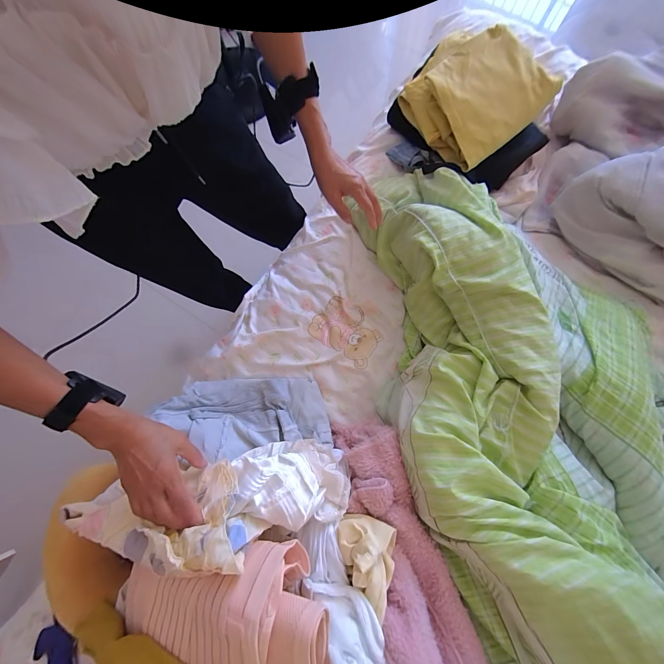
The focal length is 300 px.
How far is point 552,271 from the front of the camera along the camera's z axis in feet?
1.815

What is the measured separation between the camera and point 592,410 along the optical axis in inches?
18.51

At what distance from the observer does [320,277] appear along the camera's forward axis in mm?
618

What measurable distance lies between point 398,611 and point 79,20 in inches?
24.36

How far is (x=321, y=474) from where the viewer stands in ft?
1.464

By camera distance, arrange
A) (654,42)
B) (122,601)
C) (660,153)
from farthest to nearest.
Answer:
(654,42) > (660,153) > (122,601)

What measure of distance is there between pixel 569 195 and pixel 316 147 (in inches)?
20.68

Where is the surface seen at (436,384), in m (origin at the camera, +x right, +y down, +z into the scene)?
(0.171, 0.085, 0.483)

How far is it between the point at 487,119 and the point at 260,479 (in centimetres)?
73.5

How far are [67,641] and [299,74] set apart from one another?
90.2 cm

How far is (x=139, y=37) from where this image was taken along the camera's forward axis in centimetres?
18.8

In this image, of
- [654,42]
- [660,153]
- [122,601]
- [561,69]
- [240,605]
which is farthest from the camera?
[654,42]

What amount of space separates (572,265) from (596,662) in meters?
0.640

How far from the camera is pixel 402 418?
0.481 meters

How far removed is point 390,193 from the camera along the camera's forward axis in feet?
1.941

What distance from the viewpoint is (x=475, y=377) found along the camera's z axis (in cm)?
47.2

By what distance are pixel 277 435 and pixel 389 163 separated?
0.623 metres

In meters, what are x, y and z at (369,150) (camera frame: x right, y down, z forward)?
(0.088, -0.423, 0.689)

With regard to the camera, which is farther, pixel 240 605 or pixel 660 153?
pixel 660 153

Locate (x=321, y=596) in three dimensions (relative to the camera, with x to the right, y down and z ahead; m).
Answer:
(-0.014, 0.346, 0.387)

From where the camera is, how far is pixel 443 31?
79.3cm

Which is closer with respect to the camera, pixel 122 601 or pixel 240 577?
pixel 240 577

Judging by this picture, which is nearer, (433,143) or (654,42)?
(433,143)
